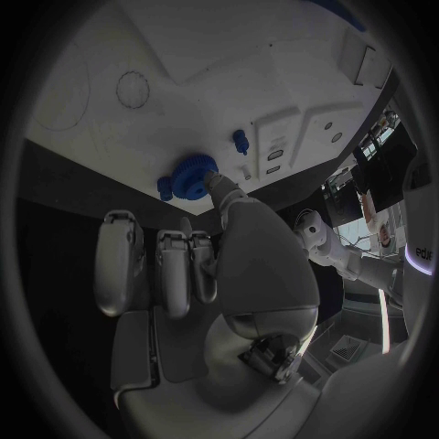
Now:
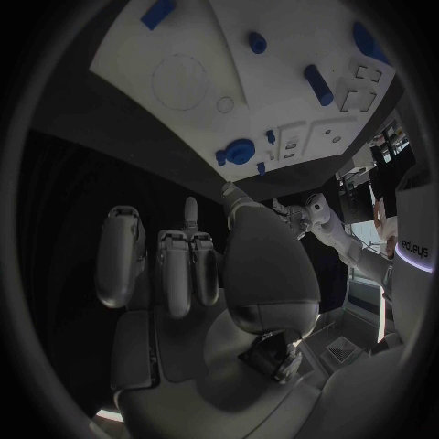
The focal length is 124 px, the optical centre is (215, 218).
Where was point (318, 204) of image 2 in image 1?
[314, 226]
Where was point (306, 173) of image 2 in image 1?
[293, 187]
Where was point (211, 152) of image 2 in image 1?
[150, 180]
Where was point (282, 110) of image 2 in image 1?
[255, 85]
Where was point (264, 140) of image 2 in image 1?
[231, 149]
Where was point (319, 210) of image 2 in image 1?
[315, 233]
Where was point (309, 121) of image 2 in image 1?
[303, 107]
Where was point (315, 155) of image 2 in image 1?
[306, 163]
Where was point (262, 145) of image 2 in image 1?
[228, 159]
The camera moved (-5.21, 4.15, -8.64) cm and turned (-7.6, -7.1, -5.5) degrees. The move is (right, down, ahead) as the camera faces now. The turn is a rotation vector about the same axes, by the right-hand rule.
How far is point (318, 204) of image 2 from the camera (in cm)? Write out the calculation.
Match in image 1: (314, 226)
Lens distortion: too large to triangulate
Estimated depth ≈ 31.5 cm
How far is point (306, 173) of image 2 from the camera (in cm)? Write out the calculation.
Match in image 1: (293, 187)
Lens distortion: too large to triangulate
Estimated depth ≈ 37.0 cm
